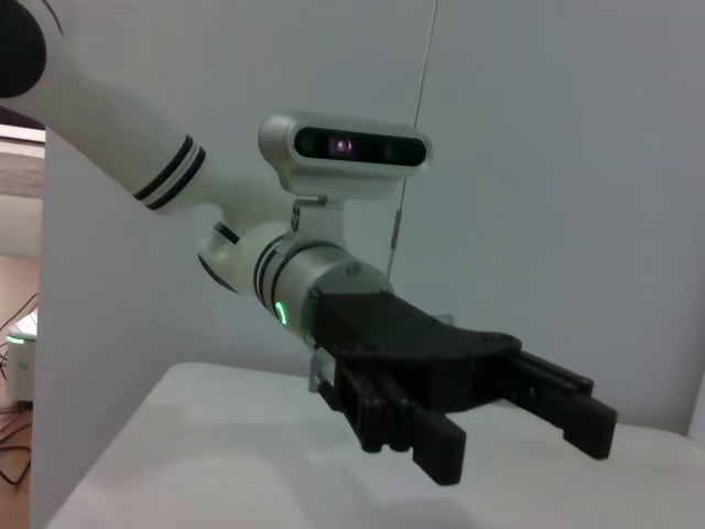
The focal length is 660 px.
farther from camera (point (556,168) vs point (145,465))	Point (556,168)
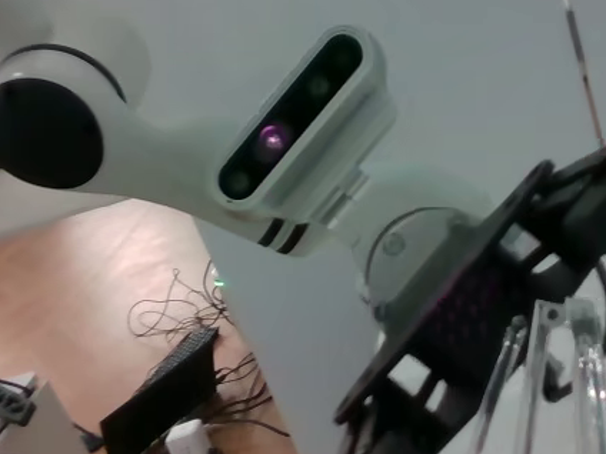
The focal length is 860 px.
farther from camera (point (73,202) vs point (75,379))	Point (73,202)
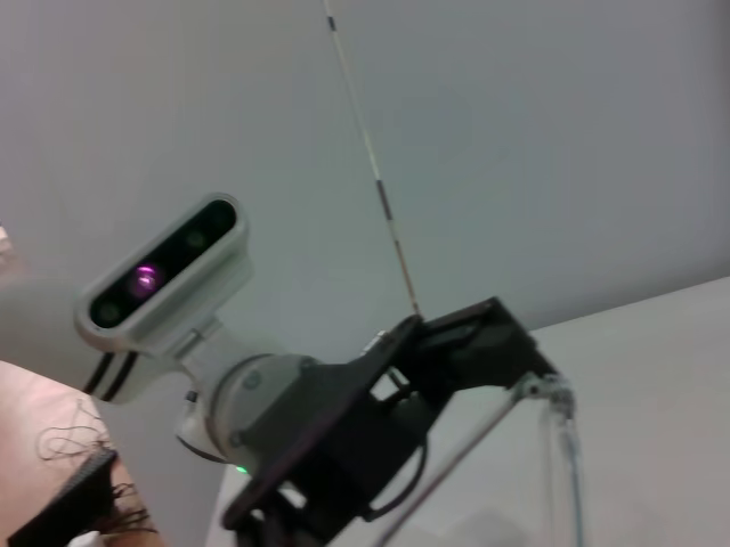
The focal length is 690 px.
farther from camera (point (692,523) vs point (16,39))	Point (16,39)
